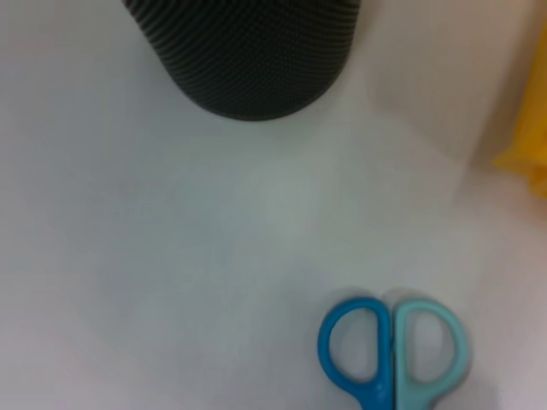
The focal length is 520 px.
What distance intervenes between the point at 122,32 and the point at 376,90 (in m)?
0.105

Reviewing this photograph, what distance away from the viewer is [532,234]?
19.6 cm

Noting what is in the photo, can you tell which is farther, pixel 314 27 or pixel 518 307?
pixel 518 307

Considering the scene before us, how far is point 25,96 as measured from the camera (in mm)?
210

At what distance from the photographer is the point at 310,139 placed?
0.204 meters

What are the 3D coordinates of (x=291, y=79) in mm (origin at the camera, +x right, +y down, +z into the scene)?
(4, -43, 175)

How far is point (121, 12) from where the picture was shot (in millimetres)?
213

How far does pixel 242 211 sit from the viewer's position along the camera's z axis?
0.201 meters

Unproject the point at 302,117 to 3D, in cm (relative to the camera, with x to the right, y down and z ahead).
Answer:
(0.9, -3.5, 20.5)

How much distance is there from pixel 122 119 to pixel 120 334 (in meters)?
0.084

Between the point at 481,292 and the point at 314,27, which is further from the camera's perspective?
the point at 481,292

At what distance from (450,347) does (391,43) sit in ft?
0.392

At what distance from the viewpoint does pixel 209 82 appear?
0.556 feet

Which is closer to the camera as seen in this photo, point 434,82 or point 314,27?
point 314,27

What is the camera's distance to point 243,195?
0.662 ft

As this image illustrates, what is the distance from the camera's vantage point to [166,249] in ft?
0.656

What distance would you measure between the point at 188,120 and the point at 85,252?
65 millimetres

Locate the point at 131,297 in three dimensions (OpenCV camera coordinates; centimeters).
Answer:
(-5.6, 3.5, 19.8)

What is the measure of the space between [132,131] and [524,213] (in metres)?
0.155

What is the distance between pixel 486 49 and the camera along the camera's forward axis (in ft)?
0.676

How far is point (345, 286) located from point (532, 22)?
0.420 ft
